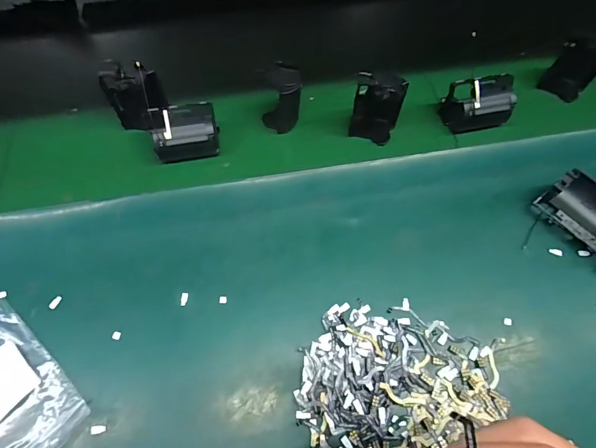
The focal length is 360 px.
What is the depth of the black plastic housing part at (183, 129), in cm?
38.2
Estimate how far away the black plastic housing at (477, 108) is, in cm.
40.2
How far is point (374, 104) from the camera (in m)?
0.367
